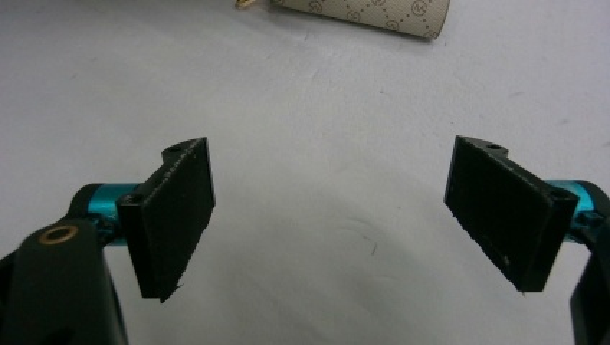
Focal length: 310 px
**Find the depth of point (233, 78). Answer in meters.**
Somewhere near 0.165 meters.

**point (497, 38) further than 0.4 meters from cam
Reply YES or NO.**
NO

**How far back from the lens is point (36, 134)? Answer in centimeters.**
Estimated at 13.8 centimeters.

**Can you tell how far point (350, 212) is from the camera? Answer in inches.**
Point (350, 212) sits about 5.0 inches away.

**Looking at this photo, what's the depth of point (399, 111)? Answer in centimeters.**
Its depth is about 15.9 centimeters.

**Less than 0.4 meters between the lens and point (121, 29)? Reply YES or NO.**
YES

